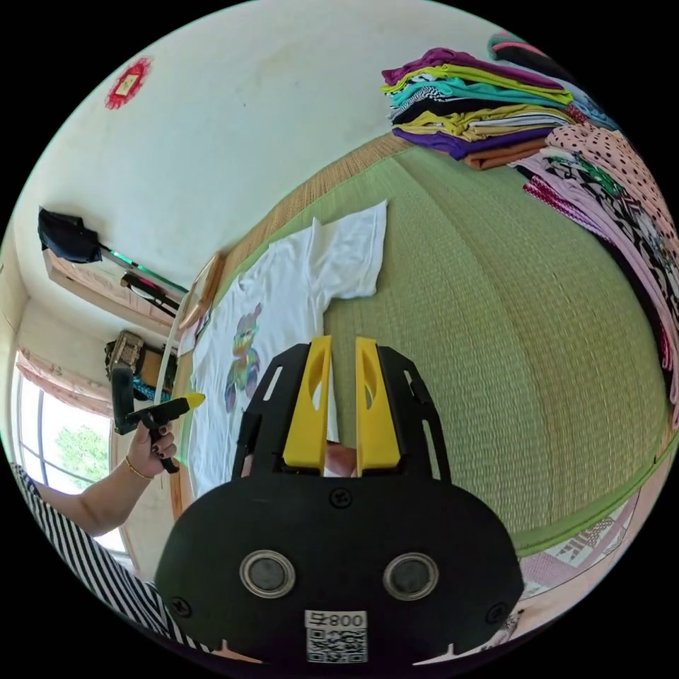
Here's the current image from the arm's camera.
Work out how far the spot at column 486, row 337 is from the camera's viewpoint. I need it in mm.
Approximately 200 millimeters.

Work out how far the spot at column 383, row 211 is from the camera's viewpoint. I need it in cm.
Close to 36.9 centimeters.

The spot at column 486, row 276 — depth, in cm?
Maybe 21.8 centimeters.

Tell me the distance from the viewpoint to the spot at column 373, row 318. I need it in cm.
30.9 centimeters.

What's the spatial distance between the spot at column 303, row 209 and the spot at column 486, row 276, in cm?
Around 67.7 centimeters.

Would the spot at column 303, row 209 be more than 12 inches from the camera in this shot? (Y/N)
Y.

